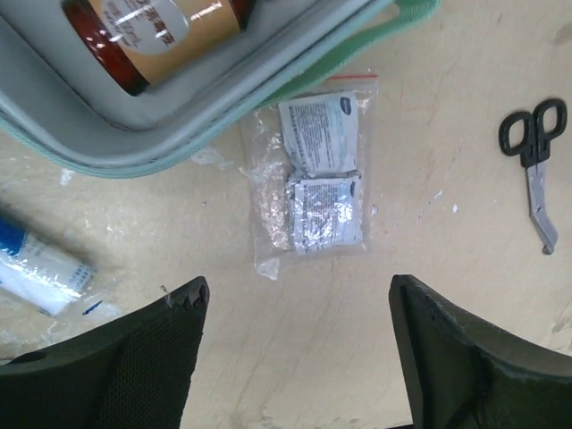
1. How far is point (452, 283) from where the picture was taken?
A. 32.0 centimetres
B. 52.2 centimetres
C. 85.4 centimetres
A. 32.0 centimetres
2. Find the depth of point (557, 229).
A. 32.7 centimetres
B. 57.8 centimetres
C. 102.0 centimetres
D. 180.1 centimetres
A. 32.7 centimetres
3. I'm trying to tell which is farther from the camera, point (198, 126) or point (115, 365).
A. point (115, 365)
B. point (198, 126)
B. point (198, 126)
4. Guess how far point (436, 289) is from the lens.
A. 31.7 centimetres
B. 15.3 centimetres
A. 31.7 centimetres
5. Find the distance between point (380, 163) and the camera.
A. 4.6 centimetres
B. 8.2 centimetres
C. 26.4 centimetres
D. 14.7 centimetres
C. 26.4 centimetres
6. How far is point (452, 283) away from point (29, 48)?
A. 16.3 centimetres
B. 32.3 centimetres
B. 32.3 centimetres
7. What's the depth to point (29, 48)?
A. 18.9 centimetres
B. 180.5 centimetres
C. 85.0 centimetres
D. 40.1 centimetres
A. 18.9 centimetres
